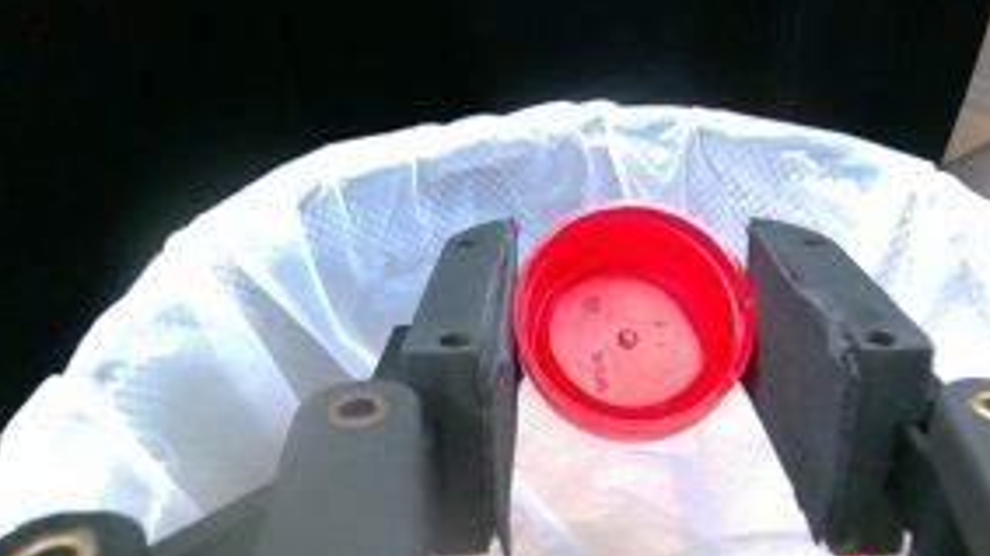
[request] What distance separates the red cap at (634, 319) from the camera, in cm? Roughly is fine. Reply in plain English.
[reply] Looking through the camera, the red cap at (634, 319) is about 11 centimeters away.
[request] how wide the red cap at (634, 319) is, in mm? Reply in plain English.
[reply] The real-world width of the red cap at (634, 319) is close to 32 millimeters.
